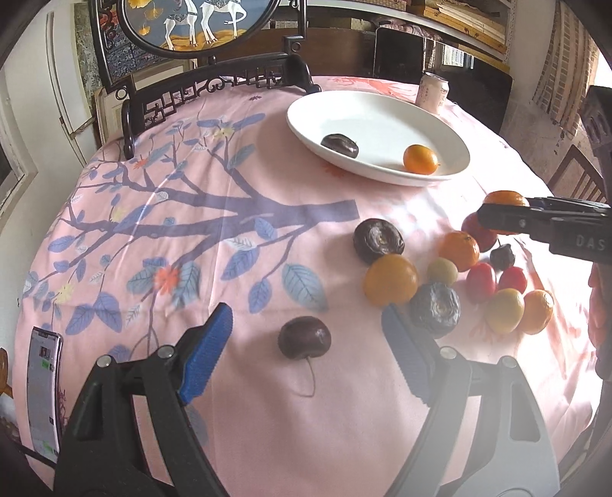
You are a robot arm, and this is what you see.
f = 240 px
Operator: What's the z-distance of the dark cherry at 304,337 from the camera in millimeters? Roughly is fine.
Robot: 124
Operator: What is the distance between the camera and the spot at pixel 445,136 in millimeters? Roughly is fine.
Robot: 291
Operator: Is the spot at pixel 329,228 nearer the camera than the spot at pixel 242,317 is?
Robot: No
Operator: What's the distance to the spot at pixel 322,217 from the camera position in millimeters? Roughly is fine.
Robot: 206
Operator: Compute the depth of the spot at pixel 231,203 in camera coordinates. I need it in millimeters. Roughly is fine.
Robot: 216
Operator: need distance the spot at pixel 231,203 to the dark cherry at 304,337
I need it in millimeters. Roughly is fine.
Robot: 147
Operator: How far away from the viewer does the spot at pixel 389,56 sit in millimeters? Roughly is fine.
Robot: 792
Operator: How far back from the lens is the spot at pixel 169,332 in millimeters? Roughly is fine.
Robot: 138
